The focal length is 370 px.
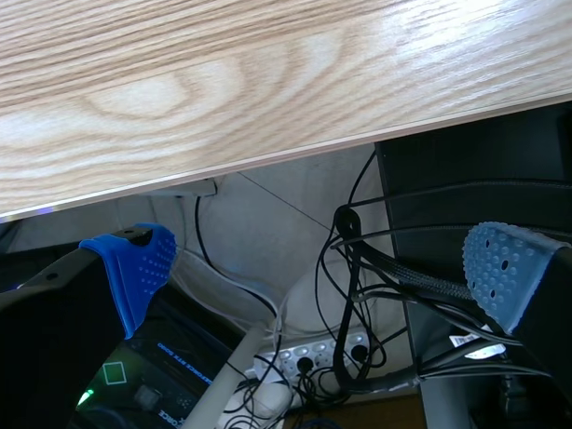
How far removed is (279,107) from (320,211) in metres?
0.732

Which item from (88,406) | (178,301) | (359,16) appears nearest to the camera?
(359,16)

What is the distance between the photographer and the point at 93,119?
0.128m

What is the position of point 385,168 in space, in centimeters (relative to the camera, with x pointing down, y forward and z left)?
(-4.2, 33.6, -9.1)

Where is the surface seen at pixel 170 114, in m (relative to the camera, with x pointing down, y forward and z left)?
(-0.033, 0.124, 0.039)

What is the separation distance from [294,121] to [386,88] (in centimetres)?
3.0

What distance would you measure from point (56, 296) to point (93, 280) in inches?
0.42

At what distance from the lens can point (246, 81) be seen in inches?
4.70

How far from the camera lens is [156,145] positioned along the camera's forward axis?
4.93 inches

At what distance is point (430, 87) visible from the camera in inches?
4.38

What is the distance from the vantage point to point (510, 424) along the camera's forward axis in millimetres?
300

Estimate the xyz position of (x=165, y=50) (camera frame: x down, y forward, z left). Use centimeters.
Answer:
(-5.5, 12.3, 4.0)

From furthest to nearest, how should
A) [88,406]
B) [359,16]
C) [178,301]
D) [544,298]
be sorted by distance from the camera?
[178,301], [88,406], [359,16], [544,298]

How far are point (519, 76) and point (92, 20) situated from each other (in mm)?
139

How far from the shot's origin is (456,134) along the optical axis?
1.065ft

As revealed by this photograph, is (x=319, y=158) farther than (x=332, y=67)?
Yes

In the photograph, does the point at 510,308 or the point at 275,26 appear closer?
the point at 510,308

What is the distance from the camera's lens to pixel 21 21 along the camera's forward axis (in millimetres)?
130

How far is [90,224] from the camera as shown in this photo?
3.092 feet

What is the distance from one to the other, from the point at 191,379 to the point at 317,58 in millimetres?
703

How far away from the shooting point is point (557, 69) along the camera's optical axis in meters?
0.106

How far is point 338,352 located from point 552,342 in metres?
0.513

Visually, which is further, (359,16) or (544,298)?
(359,16)
